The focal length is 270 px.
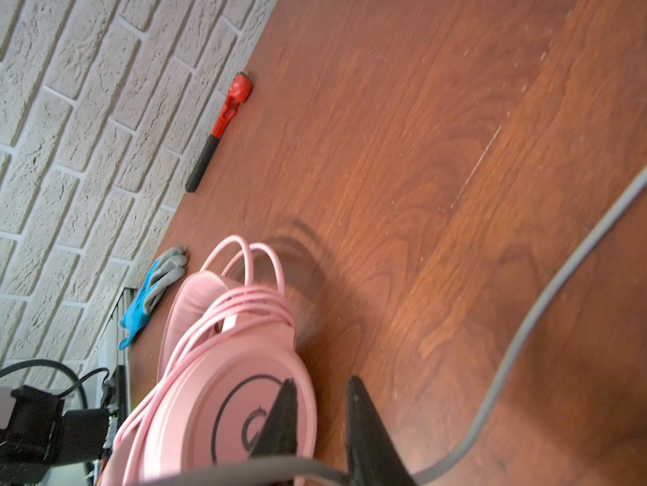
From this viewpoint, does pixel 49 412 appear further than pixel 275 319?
Yes

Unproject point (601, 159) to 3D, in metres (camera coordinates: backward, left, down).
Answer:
(-0.128, -0.130, -0.037)

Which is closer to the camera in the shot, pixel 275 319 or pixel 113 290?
pixel 275 319

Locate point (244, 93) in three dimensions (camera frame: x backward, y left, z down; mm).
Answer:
(-461, 136, -240)

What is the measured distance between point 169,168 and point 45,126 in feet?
0.653

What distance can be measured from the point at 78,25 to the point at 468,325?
26.74 inches

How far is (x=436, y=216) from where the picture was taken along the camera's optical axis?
0.574 feet

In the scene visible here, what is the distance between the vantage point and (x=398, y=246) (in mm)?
187

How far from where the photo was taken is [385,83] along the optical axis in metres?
0.242

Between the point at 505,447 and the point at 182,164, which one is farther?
the point at 182,164

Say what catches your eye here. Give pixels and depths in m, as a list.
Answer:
- pink headphones [208, 403]: 0.140 m
- blue-grey glove [149, 290]: 0.431 m

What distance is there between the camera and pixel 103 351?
0.597 meters

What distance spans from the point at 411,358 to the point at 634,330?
9.2 centimetres

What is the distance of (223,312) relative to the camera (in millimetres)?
180

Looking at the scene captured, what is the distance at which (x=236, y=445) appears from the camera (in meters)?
0.144

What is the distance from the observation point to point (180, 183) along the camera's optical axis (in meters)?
0.626

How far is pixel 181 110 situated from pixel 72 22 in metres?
0.191

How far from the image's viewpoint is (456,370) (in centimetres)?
14.4
